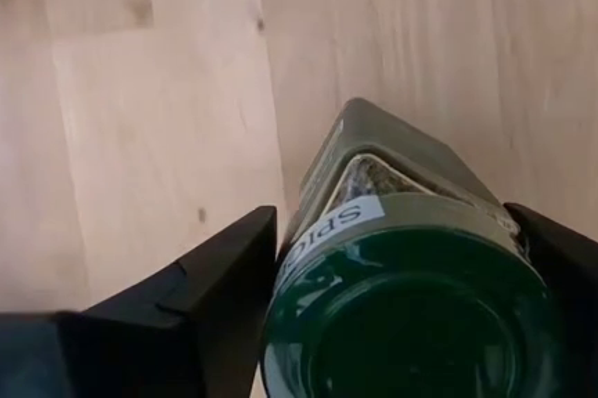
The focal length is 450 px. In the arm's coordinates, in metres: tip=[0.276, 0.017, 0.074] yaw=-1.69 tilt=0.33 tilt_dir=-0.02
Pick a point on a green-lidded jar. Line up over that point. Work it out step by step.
Green-lidded jar: pixel (410, 303)
Where the gripper would land: (388, 232)
Gap right in the image ≈ 0.000 m
Gap up in the image ≈ -0.001 m
Image right, in the arm's axes = (cos(yaw), sin(yaw)) = (cos(-1.69), sin(-1.69)) = (-0.119, -0.993)
Image up, in the arm's axes = (-sin(yaw), cos(yaw)) = (0.993, -0.119)
Move = gap right * image right + gap up * image up = 0.000 * (-0.119, -0.993) + (-0.001) * (0.993, -0.119) = (-0.001, 0.000) m
Goal = tip + move = (0.276, 0.017) + (-0.001, 0.000) = (0.275, 0.017) m
Distance to move = sqrt((-0.001)^2 + 0.000^2) = 0.001 m
Already lined up (within 0.02 m)? 0.001 < 0.02, so yes
